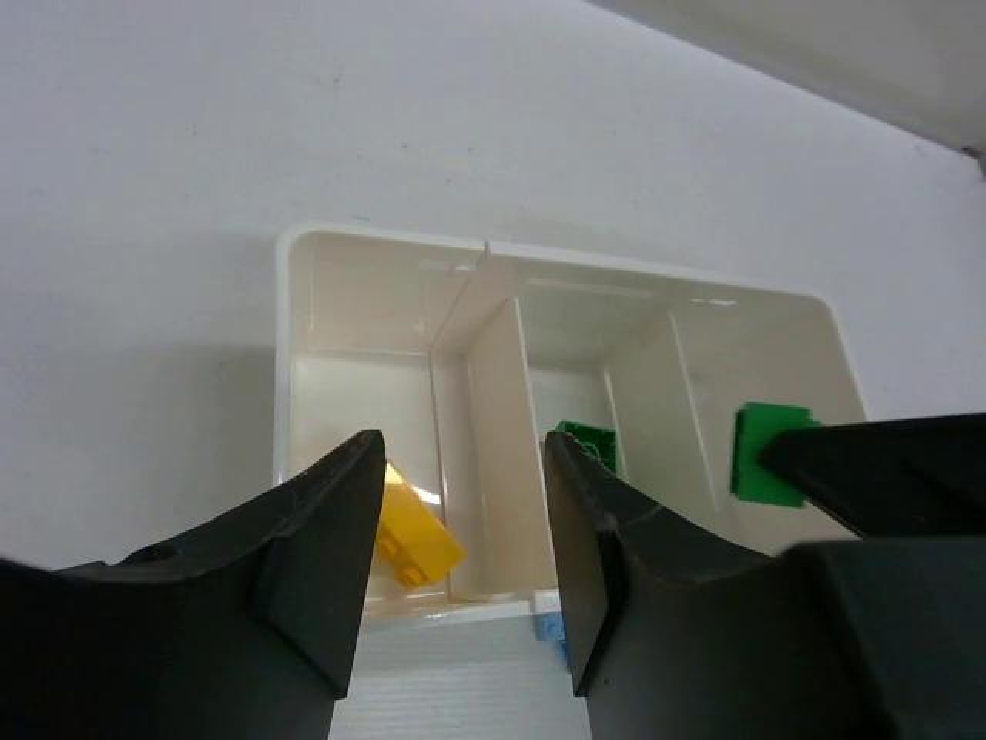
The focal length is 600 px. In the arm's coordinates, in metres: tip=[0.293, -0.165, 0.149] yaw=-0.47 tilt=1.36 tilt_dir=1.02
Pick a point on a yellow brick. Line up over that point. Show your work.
Yellow brick: at (409, 537)
Going straight down, the gripper lands at: (366, 546)
Gap right in the picture ~ 0.011 m
Gap up in the picture ~ -0.002 m
Picture right, in the arm's axes = (cos(yaw), sin(yaw)) = (cos(-0.47), sin(-0.47)) = (0.892, -0.453)
Picture up, in the arm's axes = (-sin(yaw), cos(yaw)) = (0.453, 0.892)
Move = gap right * picture right + gap up * picture up = 0.011 * (0.892, -0.453) + (-0.002) * (0.453, 0.892) = (0.009, -0.007) m
Target = tip + move = (0.293, -0.165) + (0.009, -0.007) = (0.302, -0.172) m
Distance to move = sqrt(0.009**2 + (-0.007)**2) = 0.011 m
Lined up before moving (within 0.02 m)? 0.011 < 0.02, so yes
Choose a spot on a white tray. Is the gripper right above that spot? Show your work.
White tray: at (285, 355)
Going straight down, the gripper lands at: (366, 546)
Gap right in the picture ~ -0.047 m
Gap up in the picture ~ 0.041 m
Picture right, in the arm's axes = (cos(yaw), sin(yaw)) = (cos(-0.47), sin(-0.47)) = (0.892, -0.453)
Picture up, in the arm's axes = (-sin(yaw), cos(yaw)) = (0.453, 0.892)
Move = gap right * picture right + gap up * picture up = -0.047 * (0.892, -0.453) + 0.041 * (0.453, 0.892) = (-0.023, 0.058) m
Target = tip + move = (0.293, -0.165) + (-0.023, 0.058) = (0.270, -0.107) m
Distance to move = sqrt((-0.023)**2 + 0.058**2) = 0.062 m
Lined up (within 0.02 m)? 0.062 >= 0.02, so no
